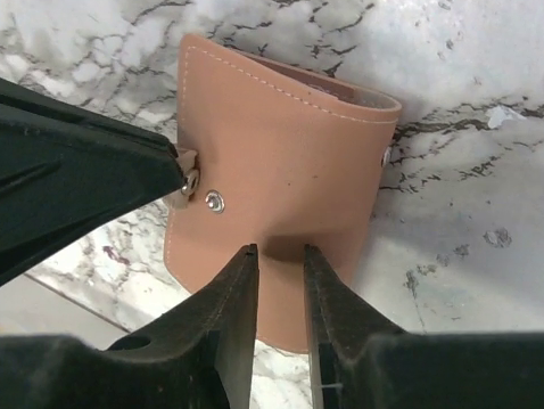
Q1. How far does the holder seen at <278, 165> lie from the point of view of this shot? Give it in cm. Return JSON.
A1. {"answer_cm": 13.5}

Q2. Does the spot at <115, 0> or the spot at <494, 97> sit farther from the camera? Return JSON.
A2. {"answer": "spot at <115, 0>"}

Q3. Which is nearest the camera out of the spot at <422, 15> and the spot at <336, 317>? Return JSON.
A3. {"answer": "spot at <336, 317>"}

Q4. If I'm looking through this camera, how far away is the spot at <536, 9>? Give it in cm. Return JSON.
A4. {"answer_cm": 10.5}

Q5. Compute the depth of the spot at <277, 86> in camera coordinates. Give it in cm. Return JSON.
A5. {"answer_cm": 12.6}

